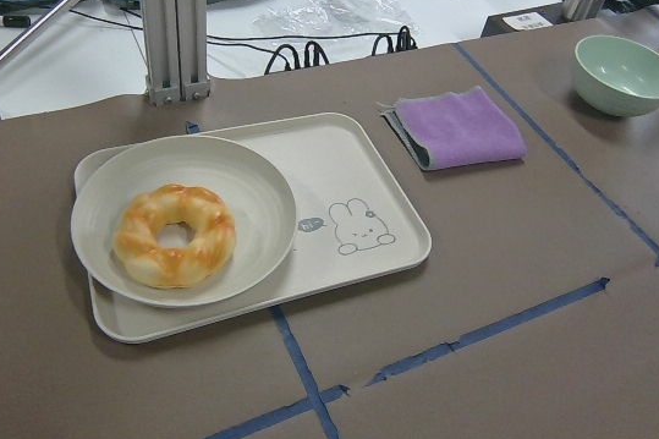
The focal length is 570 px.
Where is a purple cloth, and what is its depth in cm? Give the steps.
Pixel: (450, 130)
Edge pixels: (400, 135), (511, 121)
Apparent size = √((511 − 400)² + (135 − 121)²) = 112 px
True size ≈ 13.3 cm
Depth = focal length × true size ÷ apparent size = 570 × 13.3 ÷ 112 = 67.7 cm
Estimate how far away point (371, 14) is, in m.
1.044
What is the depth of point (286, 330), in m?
0.472
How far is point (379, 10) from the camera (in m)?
1.059
